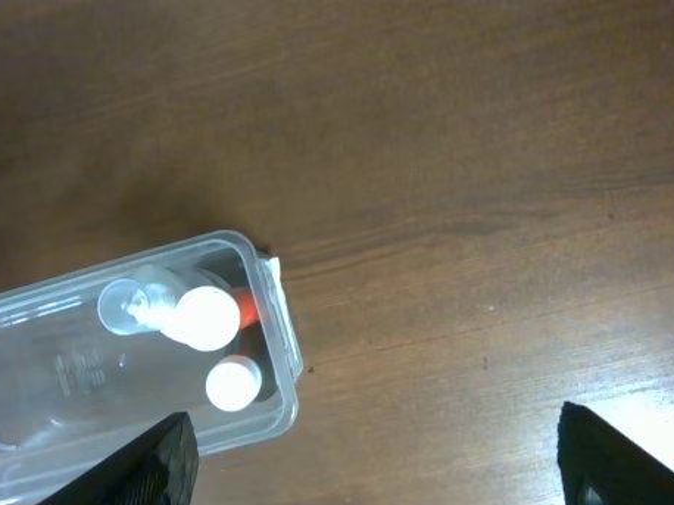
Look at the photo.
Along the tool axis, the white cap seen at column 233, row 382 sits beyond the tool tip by 154 millimeters.
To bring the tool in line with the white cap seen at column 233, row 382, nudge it left.
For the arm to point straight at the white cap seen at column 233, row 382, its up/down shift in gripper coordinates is 109 millimeters down.
